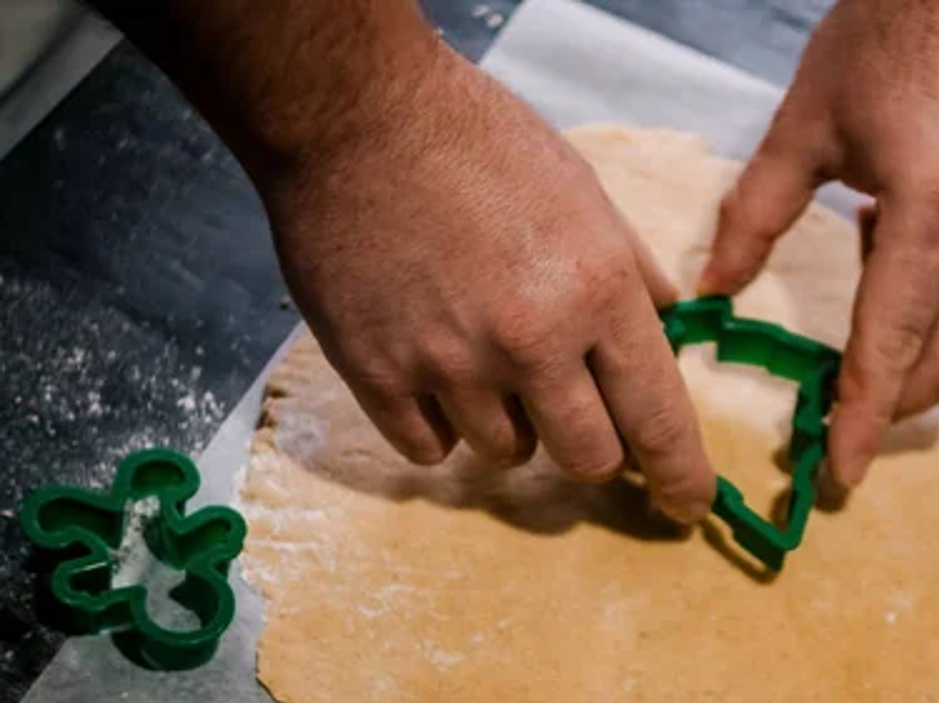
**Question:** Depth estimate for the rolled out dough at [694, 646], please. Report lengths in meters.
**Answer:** 0.736 meters

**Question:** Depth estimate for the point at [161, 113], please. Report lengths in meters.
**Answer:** 0.823 meters

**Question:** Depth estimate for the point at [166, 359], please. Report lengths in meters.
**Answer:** 0.772 meters

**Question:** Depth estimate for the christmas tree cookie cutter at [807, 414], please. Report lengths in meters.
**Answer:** 0.741 meters

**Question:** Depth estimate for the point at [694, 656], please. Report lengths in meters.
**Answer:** 0.734 meters

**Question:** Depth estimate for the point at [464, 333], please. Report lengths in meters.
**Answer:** 0.664 meters

